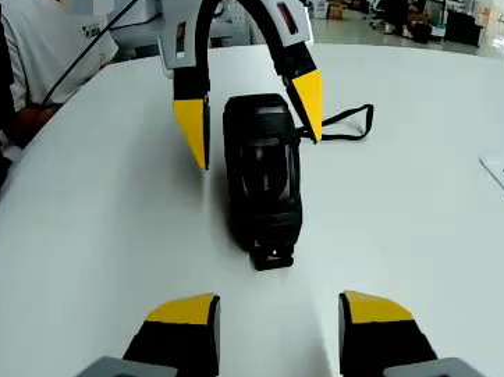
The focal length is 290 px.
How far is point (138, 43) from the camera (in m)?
1.041
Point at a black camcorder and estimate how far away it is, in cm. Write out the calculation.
Position in the image: (261, 167)
Edges: (227, 183), (299, 179)
Apparent size = √((299 − 227)² + (183 − 179)²) = 72 px
Physical size ≈ 4.4 cm
Depth = focal length × physical size ÷ apparent size = 290 × 4.4 ÷ 72 = 17.7 cm
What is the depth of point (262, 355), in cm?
13.1
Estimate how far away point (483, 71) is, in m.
0.556
